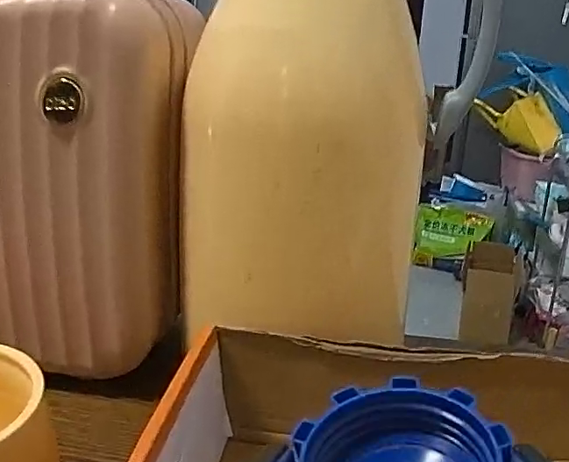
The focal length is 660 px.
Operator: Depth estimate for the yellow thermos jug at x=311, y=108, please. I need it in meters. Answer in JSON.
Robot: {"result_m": 0.317}
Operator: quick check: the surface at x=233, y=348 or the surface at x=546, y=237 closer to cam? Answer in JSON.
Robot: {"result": "surface at x=233, y=348"}
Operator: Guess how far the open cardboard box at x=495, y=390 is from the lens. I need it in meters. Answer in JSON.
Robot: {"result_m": 0.317}
